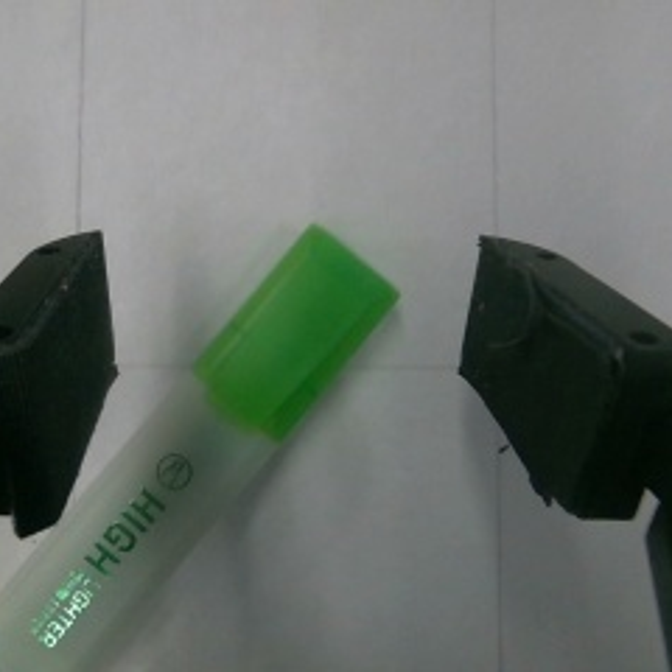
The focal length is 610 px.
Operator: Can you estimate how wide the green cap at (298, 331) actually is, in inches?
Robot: 0.9 inches
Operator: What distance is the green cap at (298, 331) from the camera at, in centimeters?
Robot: Close to 12.1 centimeters.
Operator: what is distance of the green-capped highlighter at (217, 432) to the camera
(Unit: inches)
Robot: It's about 4.7 inches away.
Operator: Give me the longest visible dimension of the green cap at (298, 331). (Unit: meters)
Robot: About 0.041 meters.
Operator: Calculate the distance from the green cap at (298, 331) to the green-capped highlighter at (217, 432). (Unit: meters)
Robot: approx 0.026 meters
